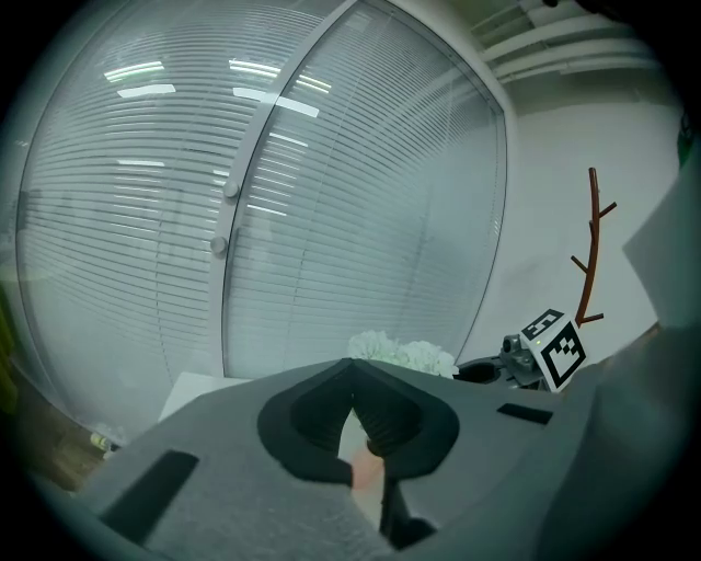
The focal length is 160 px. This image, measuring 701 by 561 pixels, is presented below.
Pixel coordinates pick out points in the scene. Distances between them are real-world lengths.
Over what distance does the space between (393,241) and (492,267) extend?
70.0cm

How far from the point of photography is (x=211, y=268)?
276mm

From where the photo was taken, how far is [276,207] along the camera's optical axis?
12.75 inches

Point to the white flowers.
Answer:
(402, 354)

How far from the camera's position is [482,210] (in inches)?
24.43

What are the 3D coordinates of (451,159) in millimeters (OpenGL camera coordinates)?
(380, 450, -483)

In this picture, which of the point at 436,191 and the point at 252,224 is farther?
the point at 436,191

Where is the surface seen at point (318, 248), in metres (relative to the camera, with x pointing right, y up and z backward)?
(-0.077, 0.073, -0.383)

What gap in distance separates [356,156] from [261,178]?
235mm

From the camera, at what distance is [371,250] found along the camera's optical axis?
441 mm

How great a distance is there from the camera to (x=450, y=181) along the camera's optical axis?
19.79 inches

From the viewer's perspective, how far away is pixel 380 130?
14.29 inches

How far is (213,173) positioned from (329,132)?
0.277 m

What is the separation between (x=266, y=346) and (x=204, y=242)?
11.38 inches

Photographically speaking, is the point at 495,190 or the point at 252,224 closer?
the point at 252,224

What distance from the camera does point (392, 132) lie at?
14.79 inches

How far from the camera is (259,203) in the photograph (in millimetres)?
307

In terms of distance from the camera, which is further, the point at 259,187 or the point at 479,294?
the point at 479,294
